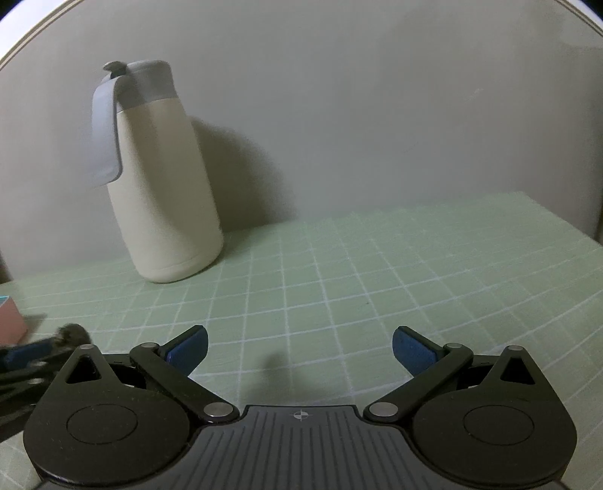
From the lens, the point at column 501, row 301 is about 0.203 metres away.
The distance from the point at column 195, row 92 to the point at column 280, row 297 is 0.327 metres.
The direct distance between the point at column 286, row 35 and the point at column 501, row 301 works out to 0.429 metres.
Comparing how far the point at column 280, row 297 and the point at column 195, row 92 are from the camera, the farther is the point at column 195, row 92.
The camera is separated from the point at column 184, row 238 by 0.301 metres.
The scene depth at the point at column 286, row 35 is 0.315 metres.
In camera coordinates, the point at column 453, row 297 has a depth of 0.222 metres.
